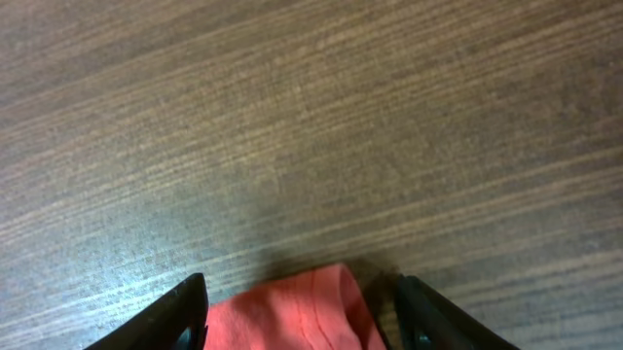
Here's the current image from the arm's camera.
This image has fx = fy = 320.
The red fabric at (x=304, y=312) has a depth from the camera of 10 cm.
